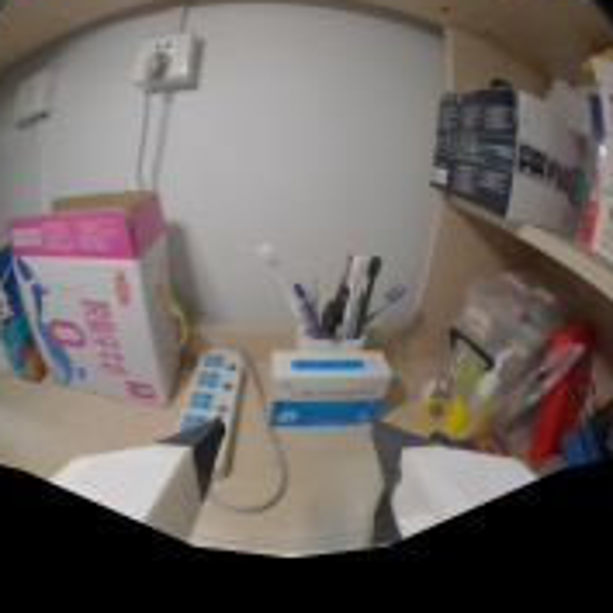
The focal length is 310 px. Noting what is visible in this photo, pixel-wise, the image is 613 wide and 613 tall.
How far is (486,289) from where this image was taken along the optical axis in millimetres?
360

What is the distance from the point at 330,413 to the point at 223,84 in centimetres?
49.6

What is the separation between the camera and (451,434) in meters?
0.335

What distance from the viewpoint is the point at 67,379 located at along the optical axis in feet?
1.160

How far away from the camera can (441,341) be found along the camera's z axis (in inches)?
20.68

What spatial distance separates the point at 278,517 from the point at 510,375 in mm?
316

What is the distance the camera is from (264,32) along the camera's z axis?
30.9 centimetres

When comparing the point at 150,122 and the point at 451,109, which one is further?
the point at 150,122

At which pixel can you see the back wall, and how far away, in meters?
(320,157), 0.424 meters

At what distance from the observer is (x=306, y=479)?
320 millimetres

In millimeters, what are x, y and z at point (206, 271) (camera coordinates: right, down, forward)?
(-171, -58, 495)

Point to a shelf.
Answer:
(569, 251)

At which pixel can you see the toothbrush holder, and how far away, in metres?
(330, 344), 0.389 metres

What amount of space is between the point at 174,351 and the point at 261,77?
0.443 meters

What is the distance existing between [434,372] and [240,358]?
0.342 meters

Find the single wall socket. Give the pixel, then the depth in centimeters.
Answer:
(167,60), 27.8 centimeters

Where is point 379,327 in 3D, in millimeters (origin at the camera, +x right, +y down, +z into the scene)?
(125, 37, 510)

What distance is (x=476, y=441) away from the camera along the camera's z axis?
0.272m

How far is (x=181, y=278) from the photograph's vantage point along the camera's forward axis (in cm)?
49.6

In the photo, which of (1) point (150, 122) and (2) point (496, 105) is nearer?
(2) point (496, 105)

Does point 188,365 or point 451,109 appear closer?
point 451,109
